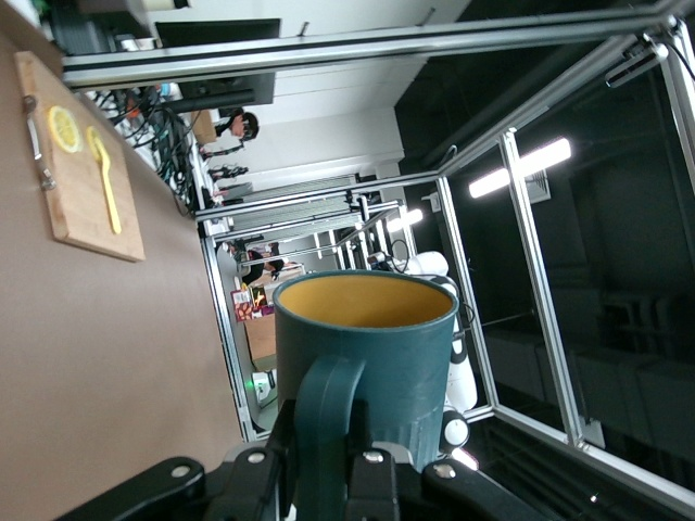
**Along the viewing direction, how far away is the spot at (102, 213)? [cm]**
About 64.1 cm from the camera.

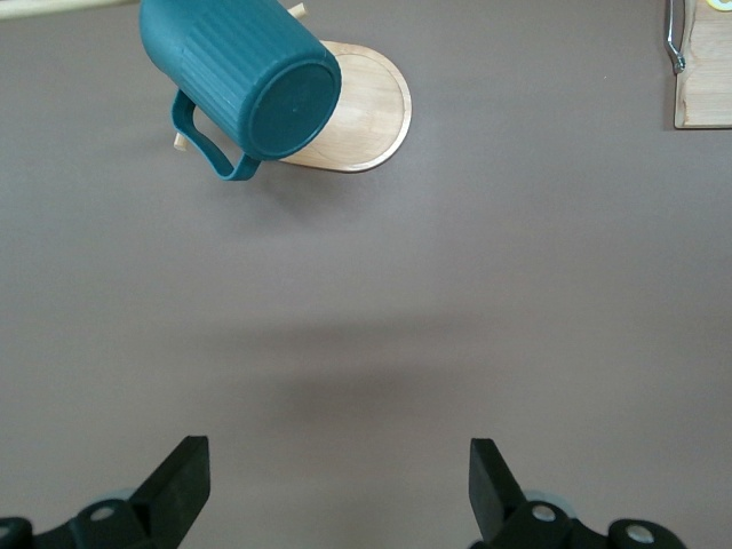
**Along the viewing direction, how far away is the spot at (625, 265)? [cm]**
About 53.5 cm from the camera.

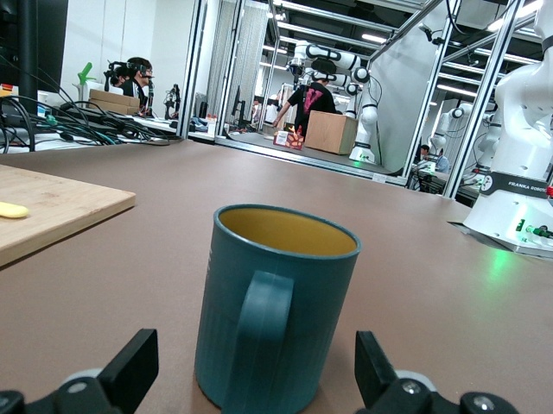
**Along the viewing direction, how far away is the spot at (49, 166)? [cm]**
About 55.9 cm from the camera.

